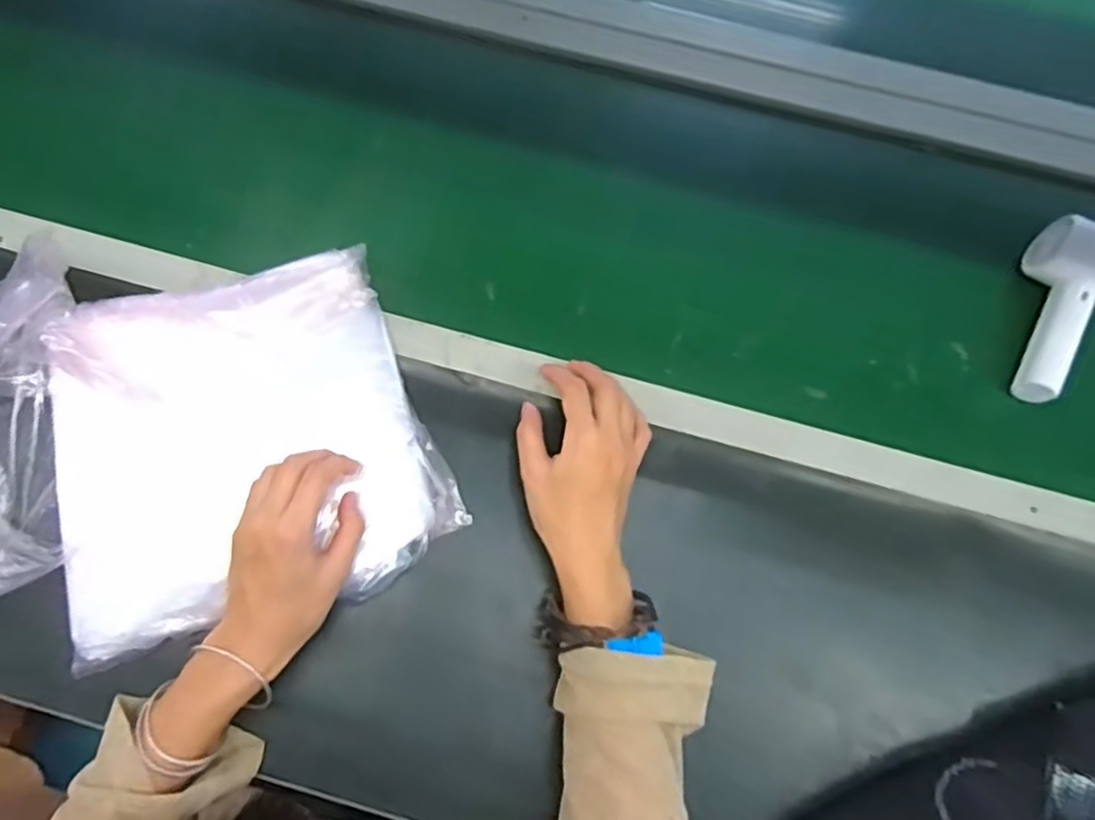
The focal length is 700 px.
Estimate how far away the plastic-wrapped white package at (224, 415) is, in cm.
49.5
